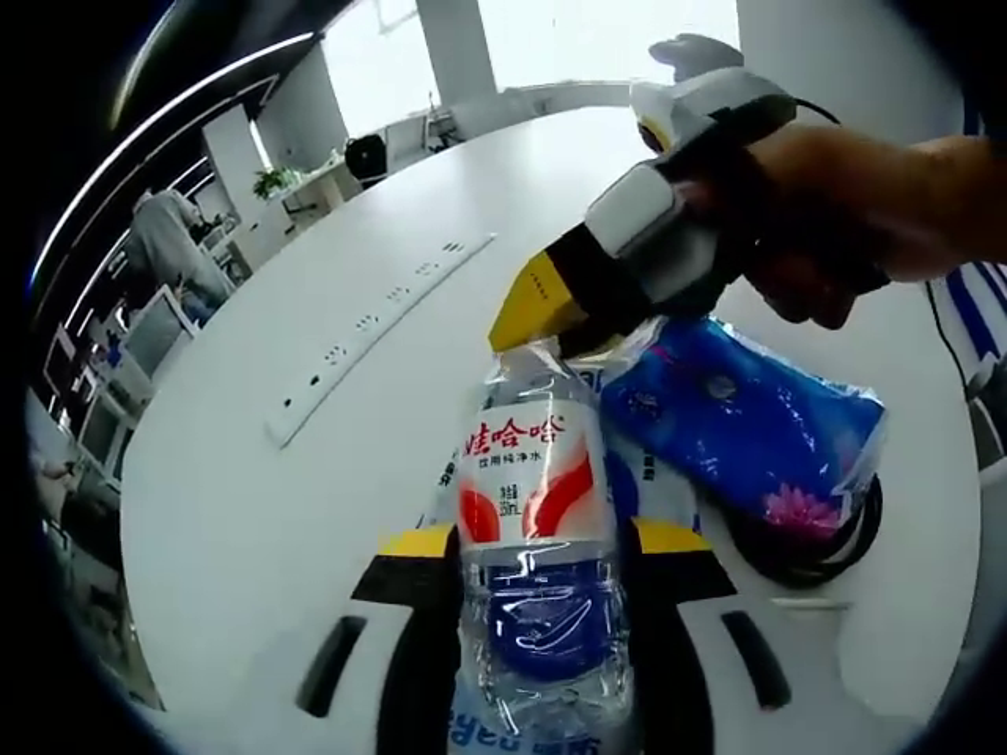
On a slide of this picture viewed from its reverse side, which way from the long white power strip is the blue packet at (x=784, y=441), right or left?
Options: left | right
left
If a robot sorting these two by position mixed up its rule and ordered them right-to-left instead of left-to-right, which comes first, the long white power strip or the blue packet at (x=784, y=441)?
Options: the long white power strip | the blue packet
the blue packet
